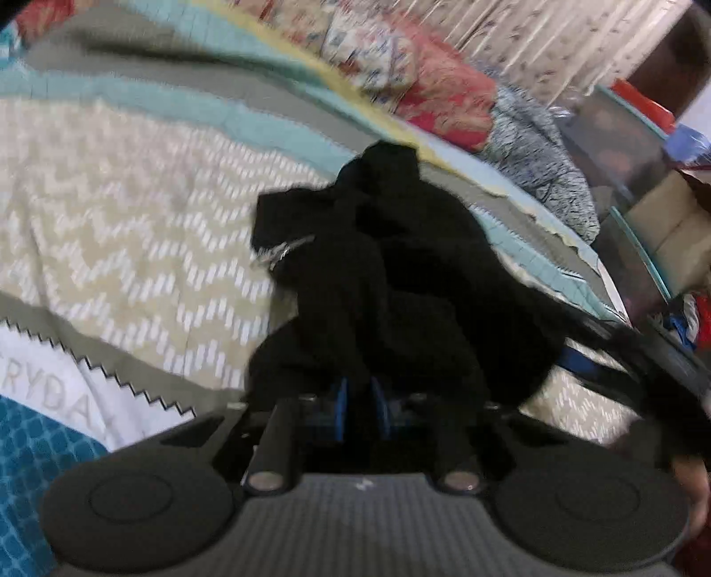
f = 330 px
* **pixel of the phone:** not in view
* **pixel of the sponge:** no sponge in this image
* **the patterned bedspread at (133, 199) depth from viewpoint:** 8 in
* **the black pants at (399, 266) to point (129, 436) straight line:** 6 in
